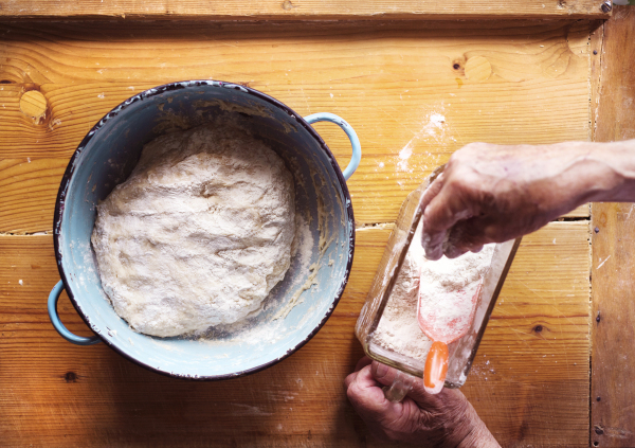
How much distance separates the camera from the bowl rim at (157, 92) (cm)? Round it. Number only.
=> 51
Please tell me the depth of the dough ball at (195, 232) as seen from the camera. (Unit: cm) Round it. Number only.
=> 57
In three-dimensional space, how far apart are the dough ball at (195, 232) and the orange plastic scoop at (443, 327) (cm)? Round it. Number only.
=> 28
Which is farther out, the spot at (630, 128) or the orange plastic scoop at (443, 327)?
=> spot at (630, 128)
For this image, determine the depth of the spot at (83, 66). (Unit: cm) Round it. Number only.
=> 62
